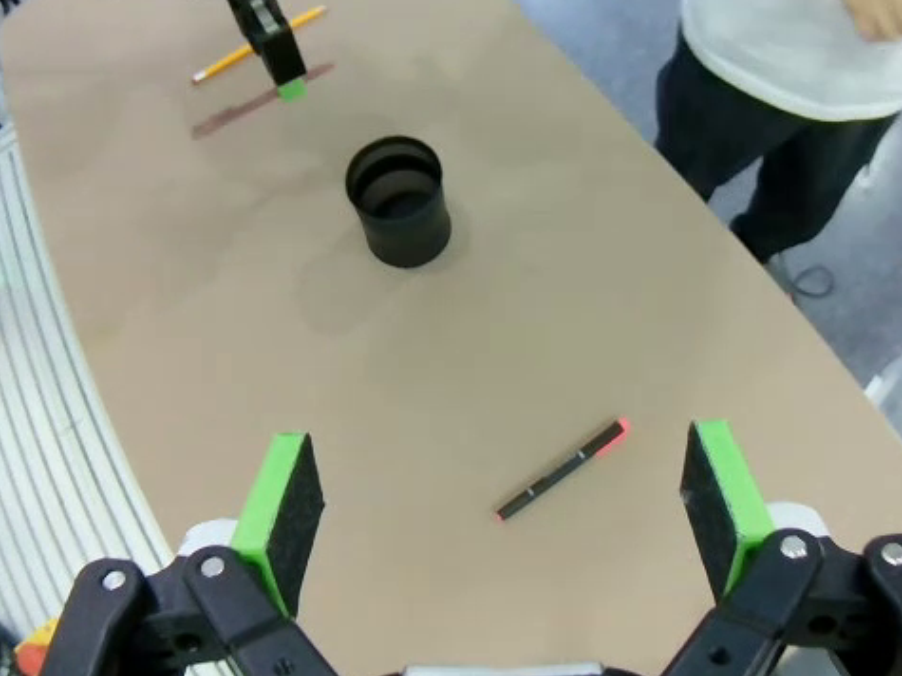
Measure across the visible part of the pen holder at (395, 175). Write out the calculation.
Physical span ~ 11.8 cm
Edges: (381, 141), (422, 264)
Span in the image = sqrt((422 - 381)**2 + (264 - 141)**2) = 130 px
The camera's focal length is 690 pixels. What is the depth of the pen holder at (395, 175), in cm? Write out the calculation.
Depth = focal length * physical span / span in the image = 690 * 11.8 / 130 = 62.6 cm
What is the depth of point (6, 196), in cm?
84.3
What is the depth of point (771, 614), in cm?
7.9
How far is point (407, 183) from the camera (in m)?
0.62
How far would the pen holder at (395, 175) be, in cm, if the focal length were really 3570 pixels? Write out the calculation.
Depth = focal length * physical span / span in the image = 3570 * 11.8 / 130 = 324.0 cm
